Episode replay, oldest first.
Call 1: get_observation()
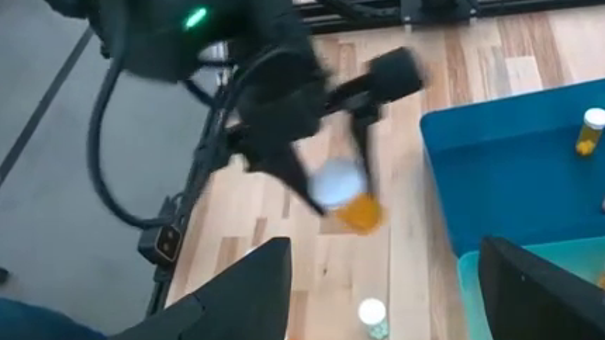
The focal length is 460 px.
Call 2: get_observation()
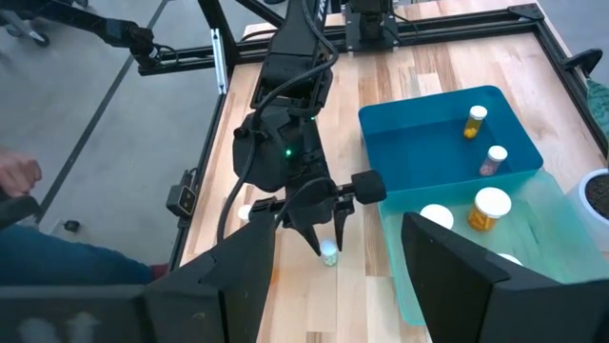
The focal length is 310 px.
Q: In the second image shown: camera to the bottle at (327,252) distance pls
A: 44.6 centimetres
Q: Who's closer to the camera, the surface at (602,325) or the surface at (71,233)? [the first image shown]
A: the surface at (602,325)
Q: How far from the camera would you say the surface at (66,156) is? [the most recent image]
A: 207.1 centimetres
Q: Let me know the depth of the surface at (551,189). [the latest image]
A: 44.2 centimetres
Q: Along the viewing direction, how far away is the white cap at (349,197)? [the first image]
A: 35.5 centimetres
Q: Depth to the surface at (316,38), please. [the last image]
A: 33.9 centimetres
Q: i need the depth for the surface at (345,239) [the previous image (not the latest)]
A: 56.6 centimetres
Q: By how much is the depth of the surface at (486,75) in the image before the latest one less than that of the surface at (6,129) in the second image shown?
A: 168.5 centimetres
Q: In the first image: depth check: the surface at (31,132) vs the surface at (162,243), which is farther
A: the surface at (31,132)
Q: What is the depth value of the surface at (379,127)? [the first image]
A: 66.8 centimetres
